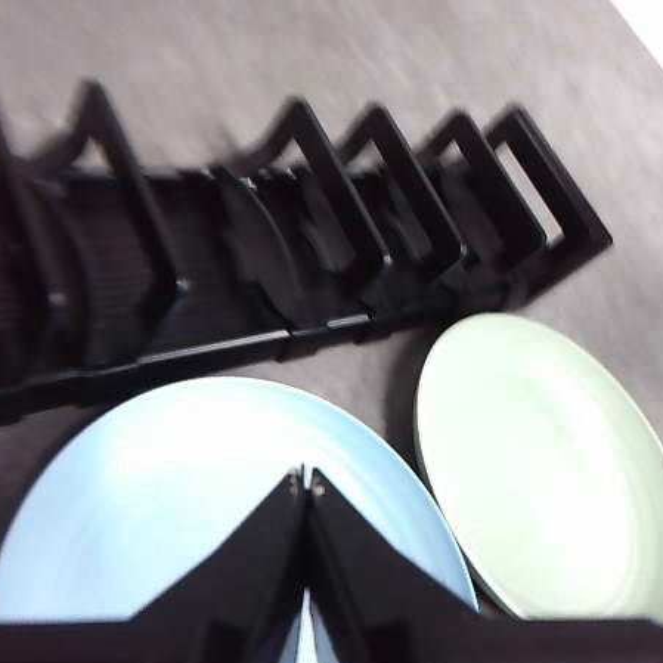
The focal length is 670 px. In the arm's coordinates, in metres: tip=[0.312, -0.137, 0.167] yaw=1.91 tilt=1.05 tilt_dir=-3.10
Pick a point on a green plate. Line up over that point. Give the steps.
Green plate: at (551, 473)
Where the gripper would land: (114, 656)
Error right in the picture ≈ 0.245 m
Error up in the picture ≈ 0.123 m
Picture right, in the arm's axes = (cos(yaw), sin(yaw)) = (cos(1.91), sin(1.91)) = (-0.333, 0.943)
Picture up, in the arm's axes = (-sin(yaw), cos(yaw)) = (-0.943, -0.333)
Move = error right · picture right + error up · picture up = 0.245 · (-0.333, 0.943) + 0.123 · (-0.943, -0.333) = (-0.198, 0.190) m
Goal = tip + move = (0.312, -0.137) + (-0.198, 0.190) = (0.114, 0.053) m
Distance to move = √((-0.198)² + 0.190²) = 0.274 m
Lined up before the move (within 0.02 m)? 0.274 ≥ 0.02, so no
